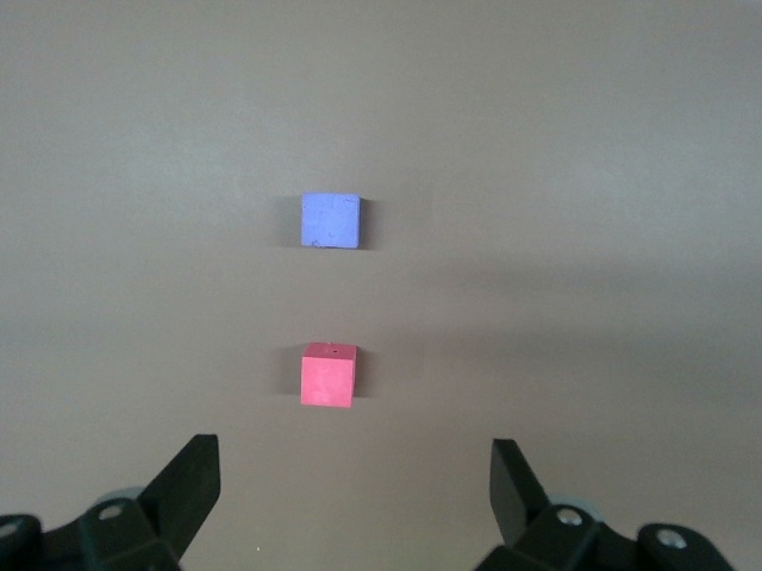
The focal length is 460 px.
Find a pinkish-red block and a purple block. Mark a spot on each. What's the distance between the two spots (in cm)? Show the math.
Pinkish-red block: at (328, 375), depth ≈ 53.8 cm
Purple block: at (330, 221), depth ≈ 51.1 cm
Offset in the image plane ≈ 17.5 cm
Depth offset = 53.8 - 51.1 = 2.7 cm
Distance = sqrt(offset in the image plane^2 + depth offset^2) = sqrt(17.5^2 + 2.7^2) = 17.7 cm
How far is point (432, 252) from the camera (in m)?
0.575
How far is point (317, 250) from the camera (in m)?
0.573
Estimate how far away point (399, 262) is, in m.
0.576
